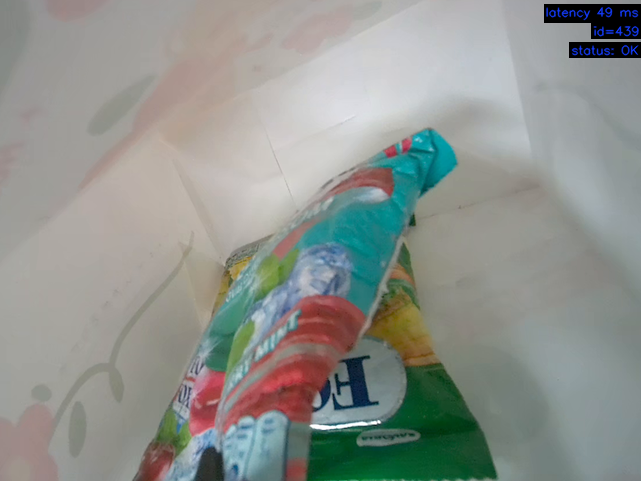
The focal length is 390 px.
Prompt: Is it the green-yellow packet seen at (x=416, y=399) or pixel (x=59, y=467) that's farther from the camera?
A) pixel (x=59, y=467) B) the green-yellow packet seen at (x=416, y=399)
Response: B)

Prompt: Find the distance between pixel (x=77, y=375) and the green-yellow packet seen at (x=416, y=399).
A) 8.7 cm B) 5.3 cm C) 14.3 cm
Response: C)

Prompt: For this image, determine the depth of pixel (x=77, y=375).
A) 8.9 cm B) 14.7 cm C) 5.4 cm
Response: B)

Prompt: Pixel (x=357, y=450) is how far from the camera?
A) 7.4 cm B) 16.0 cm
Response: B)

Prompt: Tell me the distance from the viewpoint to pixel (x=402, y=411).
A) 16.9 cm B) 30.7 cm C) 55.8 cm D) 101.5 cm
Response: A)

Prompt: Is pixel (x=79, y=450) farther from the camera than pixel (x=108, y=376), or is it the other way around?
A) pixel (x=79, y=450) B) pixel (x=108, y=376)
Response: B)

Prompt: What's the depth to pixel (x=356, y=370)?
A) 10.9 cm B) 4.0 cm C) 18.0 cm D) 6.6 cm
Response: C)

